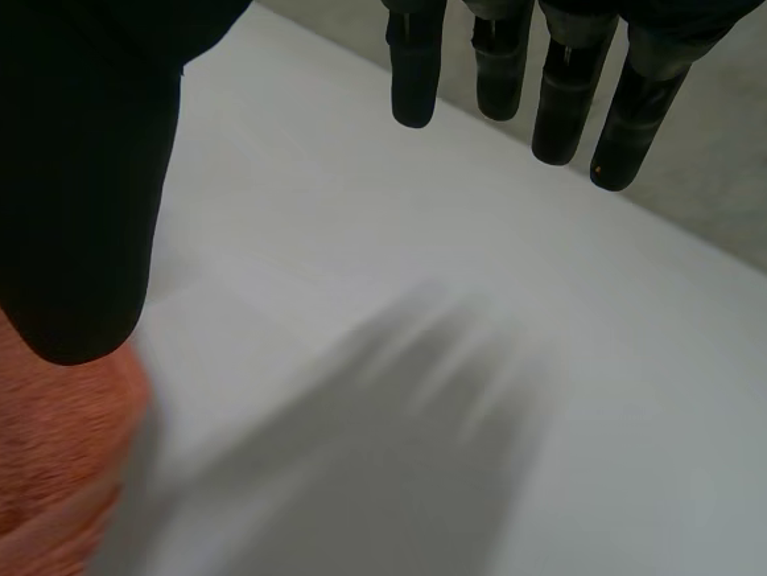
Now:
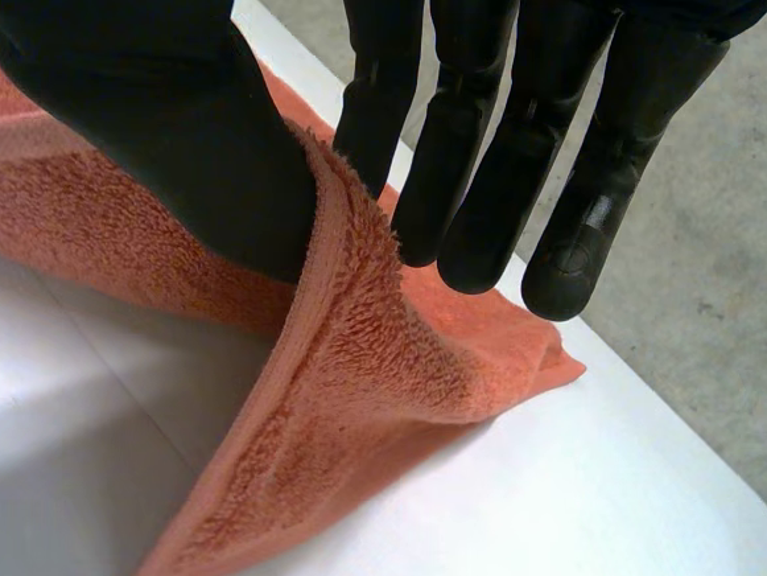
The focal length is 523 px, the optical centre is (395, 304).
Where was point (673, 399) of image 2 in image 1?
[761, 262]
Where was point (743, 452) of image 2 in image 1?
out of view
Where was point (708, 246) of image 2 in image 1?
[758, 97]
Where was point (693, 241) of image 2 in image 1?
[741, 97]
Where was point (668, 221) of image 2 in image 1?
[709, 85]
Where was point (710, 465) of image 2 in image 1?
out of view
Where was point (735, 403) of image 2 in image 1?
out of view
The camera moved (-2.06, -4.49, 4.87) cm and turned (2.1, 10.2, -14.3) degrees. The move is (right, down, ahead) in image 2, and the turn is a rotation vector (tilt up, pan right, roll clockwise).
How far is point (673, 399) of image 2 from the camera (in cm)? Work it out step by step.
In image 1: (761, 262)
Lens distortion: small
With the camera's turn undone = (761, 262) rotated by (-2.1, -10.2, 14.3) degrees = (634, 356)
Disparity in y = 356 - 399 = -43 px
Pixels from centre = 356 - 304 = 52 px
Depth = (focal length * move down - pixels from centre * move ahead) / disparity = (523 * (-4.49) - 52 * 4.87) / (-43) = (-2348.27 - 253.24) / (-43) = -2601.51 / (-43) = 60.5 cm
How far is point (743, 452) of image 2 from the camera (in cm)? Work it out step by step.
In image 1: out of view, so can't triangulate
Estimated depth ~ 59.1 cm
